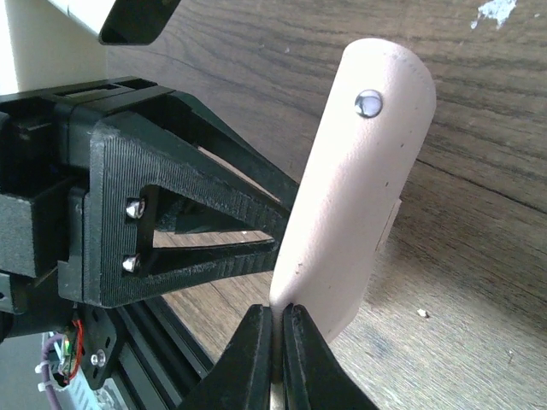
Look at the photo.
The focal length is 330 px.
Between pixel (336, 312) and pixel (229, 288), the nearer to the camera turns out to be pixel (336, 312).
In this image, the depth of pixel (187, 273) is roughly 11.8 centimeters.
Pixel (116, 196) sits 9.8 centimeters from the camera.
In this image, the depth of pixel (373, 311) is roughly 17.1 centimeters.
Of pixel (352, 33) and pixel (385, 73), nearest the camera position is pixel (385, 73).
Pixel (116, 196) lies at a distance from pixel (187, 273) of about 3.7 centimeters.
